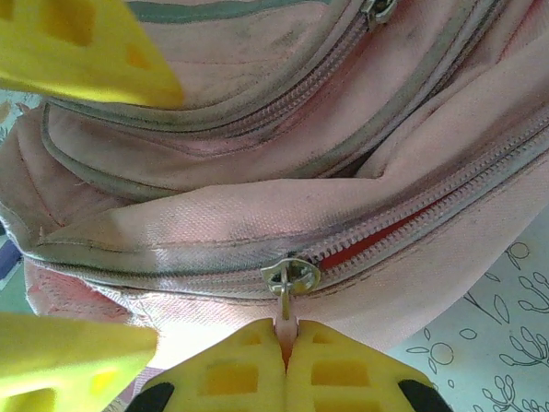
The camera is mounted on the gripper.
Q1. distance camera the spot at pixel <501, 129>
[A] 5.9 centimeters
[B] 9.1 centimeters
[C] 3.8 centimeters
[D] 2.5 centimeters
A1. [B] 9.1 centimeters

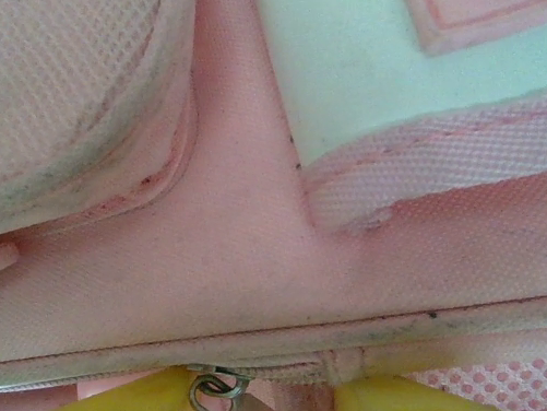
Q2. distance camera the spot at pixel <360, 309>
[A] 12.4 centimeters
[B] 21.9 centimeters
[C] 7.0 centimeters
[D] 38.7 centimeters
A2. [C] 7.0 centimeters

